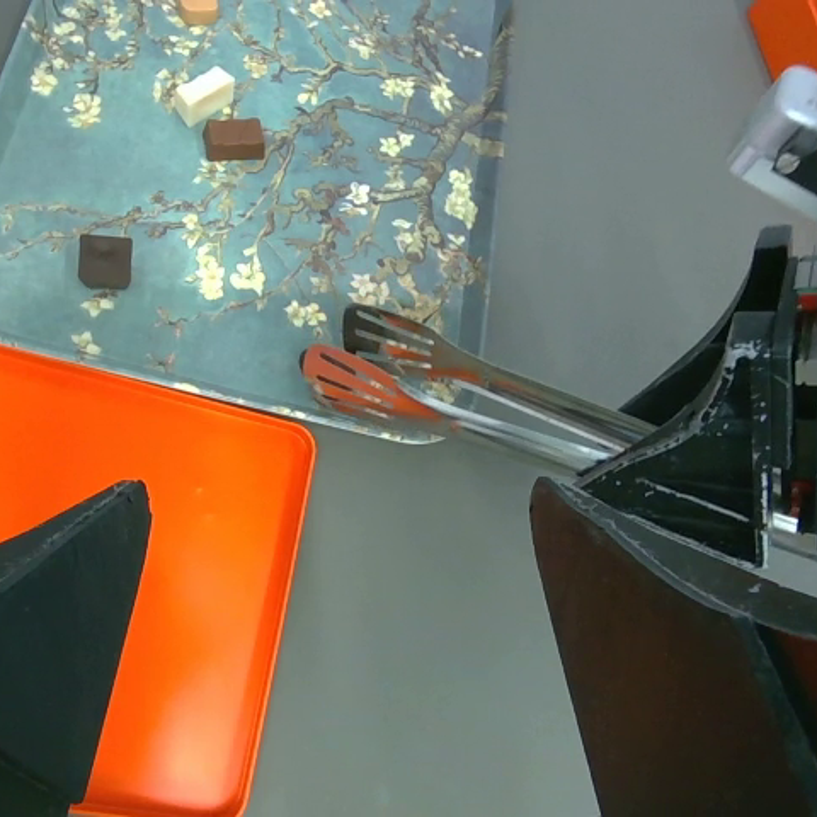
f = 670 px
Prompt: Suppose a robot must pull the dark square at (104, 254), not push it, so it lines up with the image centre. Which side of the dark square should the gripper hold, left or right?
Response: right

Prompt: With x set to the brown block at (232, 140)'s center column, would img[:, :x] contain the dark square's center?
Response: yes

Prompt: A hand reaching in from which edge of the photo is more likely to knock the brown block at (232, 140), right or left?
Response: left

